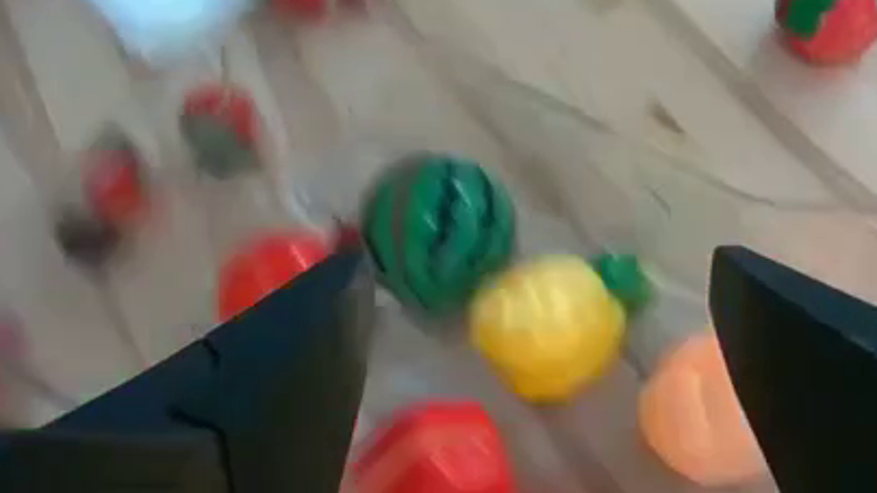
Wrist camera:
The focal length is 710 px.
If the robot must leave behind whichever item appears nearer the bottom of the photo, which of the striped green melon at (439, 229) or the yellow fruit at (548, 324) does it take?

the striped green melon

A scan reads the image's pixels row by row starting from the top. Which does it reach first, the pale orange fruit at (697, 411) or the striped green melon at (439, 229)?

the striped green melon

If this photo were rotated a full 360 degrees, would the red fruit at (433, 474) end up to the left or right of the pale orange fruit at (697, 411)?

left

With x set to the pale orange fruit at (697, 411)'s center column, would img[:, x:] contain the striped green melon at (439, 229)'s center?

no

